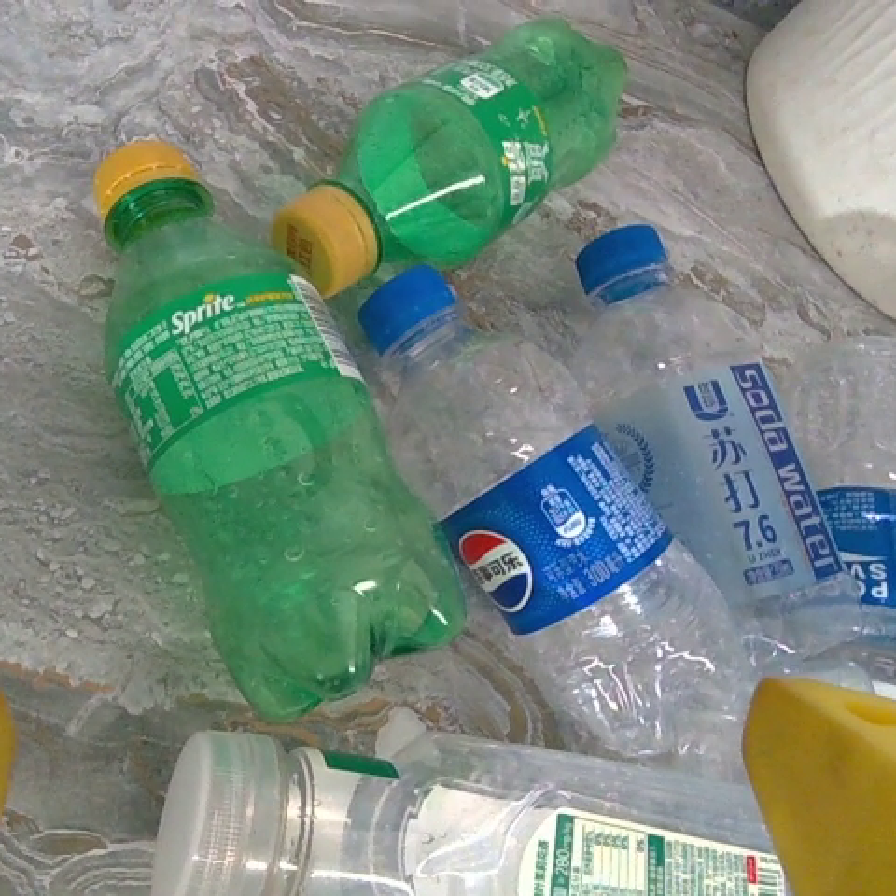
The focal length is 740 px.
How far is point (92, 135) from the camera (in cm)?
23.6
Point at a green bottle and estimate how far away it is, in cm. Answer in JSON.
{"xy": [323, 564], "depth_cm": 15.9}
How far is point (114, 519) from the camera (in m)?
0.202
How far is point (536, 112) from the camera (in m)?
0.239
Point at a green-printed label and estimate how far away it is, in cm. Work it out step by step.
Position in the image: (506, 107)
Opposite edges: (463, 59), (539, 201)
Apparent span = sqrt((539 - 463)**2 + (201 - 59)**2) = 161 px
True span ~ 5.2 cm
Distance from the camera = focal length * true span / apparent span = 740 * 5.2 / 161 = 23.9 cm
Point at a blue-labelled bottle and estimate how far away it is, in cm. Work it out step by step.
Position in the image: (676, 381)
Opposite edges: (609, 234), (804, 656)
Apparent span = sqrt((804 - 609)**2 + (656 - 234)**2) = 465 px
True span ~ 15.8 cm
Distance from the camera = focal length * true span / apparent span = 740 * 15.8 / 465 = 25.1 cm
